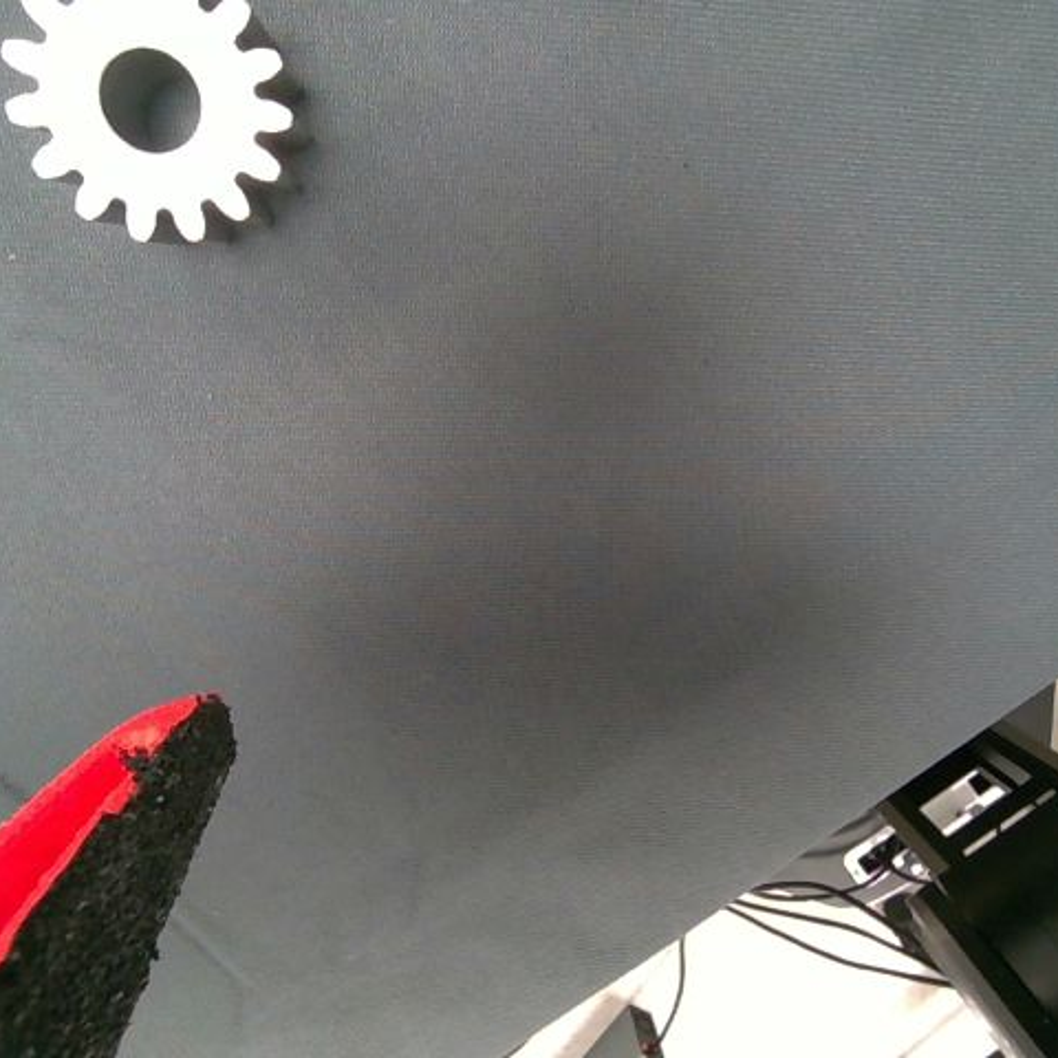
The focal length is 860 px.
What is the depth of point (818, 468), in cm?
19.4
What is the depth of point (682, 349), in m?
0.18
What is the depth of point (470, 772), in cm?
20.2
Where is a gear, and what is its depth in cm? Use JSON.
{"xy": [195, 175], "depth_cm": 13.4}
